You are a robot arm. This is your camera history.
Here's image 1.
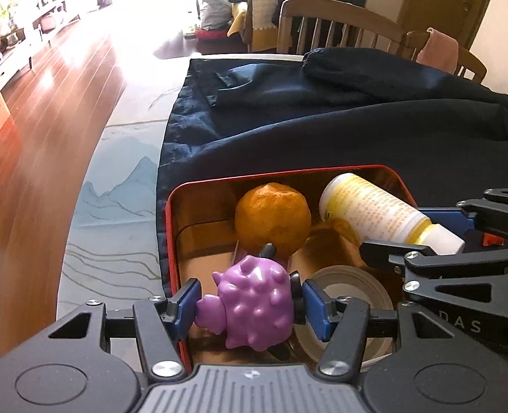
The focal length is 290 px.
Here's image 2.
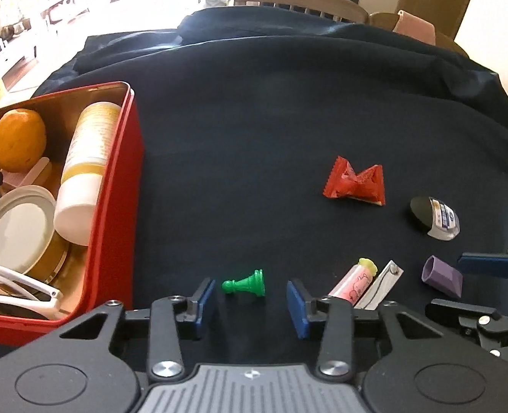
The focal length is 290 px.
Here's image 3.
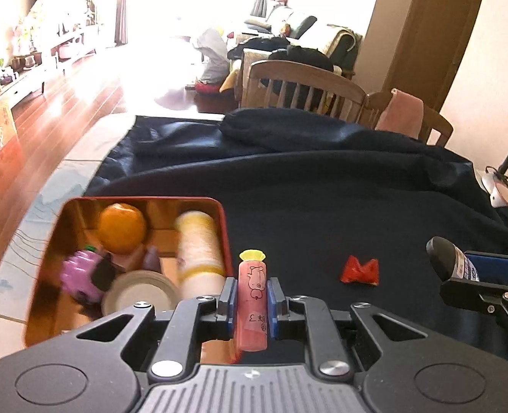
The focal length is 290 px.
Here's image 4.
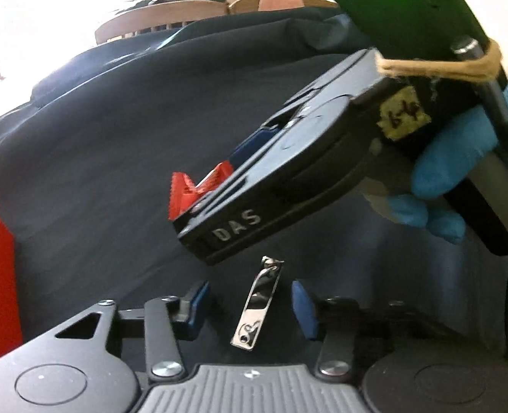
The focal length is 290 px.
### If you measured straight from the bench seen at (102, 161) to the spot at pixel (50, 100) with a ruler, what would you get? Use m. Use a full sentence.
The distance separating the bench seen at (102, 161) and the spot at pixel (50, 100) is roughly 0.198 meters.

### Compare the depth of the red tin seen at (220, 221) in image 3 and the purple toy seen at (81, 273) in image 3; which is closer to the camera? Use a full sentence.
Of the red tin seen at (220, 221) in image 3 and the purple toy seen at (81, 273) in image 3, the lower depth value goes to the purple toy.

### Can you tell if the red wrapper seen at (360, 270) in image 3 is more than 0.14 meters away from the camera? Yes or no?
Yes.

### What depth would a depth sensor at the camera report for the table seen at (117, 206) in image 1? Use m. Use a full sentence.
From the lens, the table seen at (117, 206) in image 1 is about 0.248 meters away.

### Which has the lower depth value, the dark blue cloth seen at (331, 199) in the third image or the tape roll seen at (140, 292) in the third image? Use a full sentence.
Between the dark blue cloth seen at (331, 199) in the third image and the tape roll seen at (140, 292) in the third image, the one that comes first in depth is the tape roll.

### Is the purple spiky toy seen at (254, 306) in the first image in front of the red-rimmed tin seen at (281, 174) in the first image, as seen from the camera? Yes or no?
Yes.

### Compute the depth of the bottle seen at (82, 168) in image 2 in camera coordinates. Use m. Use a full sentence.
The bottle seen at (82, 168) in image 2 lies at roughly 0.149 meters from the camera.

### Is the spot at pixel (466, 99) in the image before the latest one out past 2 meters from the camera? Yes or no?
No.

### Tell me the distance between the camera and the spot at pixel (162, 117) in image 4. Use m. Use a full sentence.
The distance from the camera to the spot at pixel (162, 117) in image 4 is 0.284 meters.

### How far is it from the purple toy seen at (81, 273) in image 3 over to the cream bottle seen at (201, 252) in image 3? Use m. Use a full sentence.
The 3D distance between the purple toy seen at (81, 273) in image 3 and the cream bottle seen at (201, 252) in image 3 comes to 0.119 meters.

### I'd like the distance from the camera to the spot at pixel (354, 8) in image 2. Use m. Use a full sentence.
The estimated depth of the spot at pixel (354, 8) in image 2 from the camera is 0.743 meters.

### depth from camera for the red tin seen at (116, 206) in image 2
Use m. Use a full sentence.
The red tin seen at (116, 206) in image 2 lies at roughly 0.147 meters from the camera.

